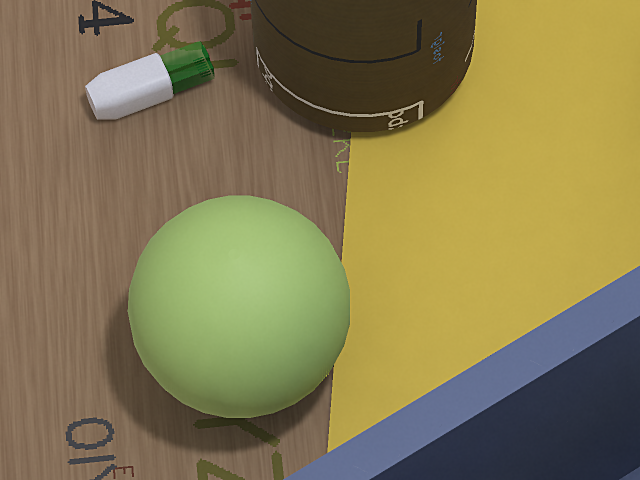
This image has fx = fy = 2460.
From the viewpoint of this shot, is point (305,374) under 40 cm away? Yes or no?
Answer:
No
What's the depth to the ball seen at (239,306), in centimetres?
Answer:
Around 70.4 cm
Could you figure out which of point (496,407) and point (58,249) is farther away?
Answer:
Point (58,249)
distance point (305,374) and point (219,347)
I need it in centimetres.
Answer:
Around 2.9 cm
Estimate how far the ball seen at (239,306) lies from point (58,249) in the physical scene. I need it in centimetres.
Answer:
Around 10.3 cm
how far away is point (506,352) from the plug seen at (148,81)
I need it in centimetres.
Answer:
Around 21.3 cm
